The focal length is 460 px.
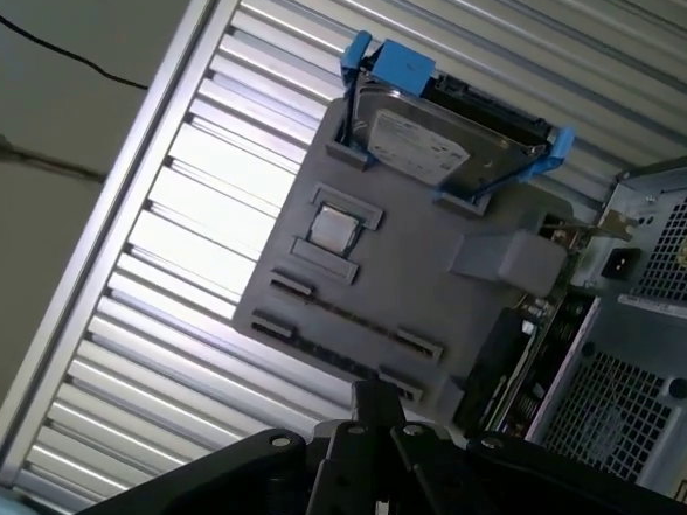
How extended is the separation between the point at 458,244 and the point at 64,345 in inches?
12.99

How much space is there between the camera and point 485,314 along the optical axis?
14.54 inches

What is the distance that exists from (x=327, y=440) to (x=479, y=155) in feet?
0.622

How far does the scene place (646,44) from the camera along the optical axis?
37.4cm

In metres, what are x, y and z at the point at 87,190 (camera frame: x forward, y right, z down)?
(1.168, -0.655, -0.170)

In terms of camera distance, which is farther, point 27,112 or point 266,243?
point 27,112

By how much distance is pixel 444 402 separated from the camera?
0.367 metres

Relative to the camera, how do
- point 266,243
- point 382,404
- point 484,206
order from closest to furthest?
point 382,404
point 484,206
point 266,243

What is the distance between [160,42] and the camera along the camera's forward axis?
1152 millimetres

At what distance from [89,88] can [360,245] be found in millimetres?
1115

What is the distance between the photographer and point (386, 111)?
0.249m

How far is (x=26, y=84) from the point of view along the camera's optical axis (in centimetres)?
115.8

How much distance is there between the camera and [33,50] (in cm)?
115.8

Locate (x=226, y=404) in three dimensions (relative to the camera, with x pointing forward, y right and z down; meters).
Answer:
(0.379, -0.096, 0.121)

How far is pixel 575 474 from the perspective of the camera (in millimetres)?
93

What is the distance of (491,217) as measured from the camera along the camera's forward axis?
0.369m

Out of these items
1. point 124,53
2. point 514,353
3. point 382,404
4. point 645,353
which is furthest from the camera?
point 124,53

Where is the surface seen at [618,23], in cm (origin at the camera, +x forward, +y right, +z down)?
(37.3, 22.5, -19.1)

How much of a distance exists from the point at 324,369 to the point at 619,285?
23.0 centimetres

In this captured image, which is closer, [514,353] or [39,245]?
[514,353]

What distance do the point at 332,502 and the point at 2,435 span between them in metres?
0.418

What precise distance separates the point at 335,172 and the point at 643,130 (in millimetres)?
255

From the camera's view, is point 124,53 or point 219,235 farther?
point 124,53
